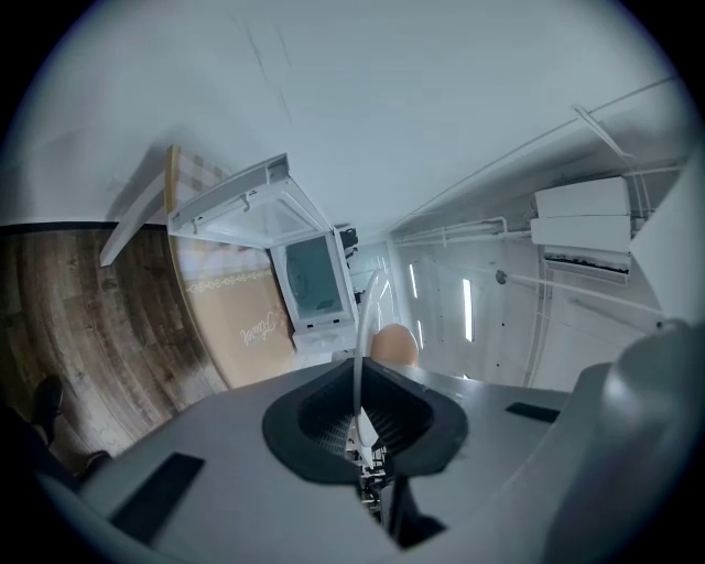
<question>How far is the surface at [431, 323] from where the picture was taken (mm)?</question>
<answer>Approximately 5352 millimeters</answer>
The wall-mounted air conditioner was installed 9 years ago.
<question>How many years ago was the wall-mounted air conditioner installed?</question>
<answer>9 years ago</answer>
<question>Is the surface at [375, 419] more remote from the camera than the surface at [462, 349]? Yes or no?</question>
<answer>No</answer>
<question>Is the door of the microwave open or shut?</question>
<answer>The microwave door is open.</answer>
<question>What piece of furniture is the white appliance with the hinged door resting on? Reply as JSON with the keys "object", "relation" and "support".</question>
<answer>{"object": "white appliance", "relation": "on", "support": "table"}</answer>
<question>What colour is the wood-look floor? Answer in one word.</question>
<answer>Brown</answer>
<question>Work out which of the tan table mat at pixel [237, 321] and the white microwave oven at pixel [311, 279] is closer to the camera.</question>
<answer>The tan table mat</answer>
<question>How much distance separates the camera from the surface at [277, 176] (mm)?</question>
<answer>Approximately 180 millimeters</answer>
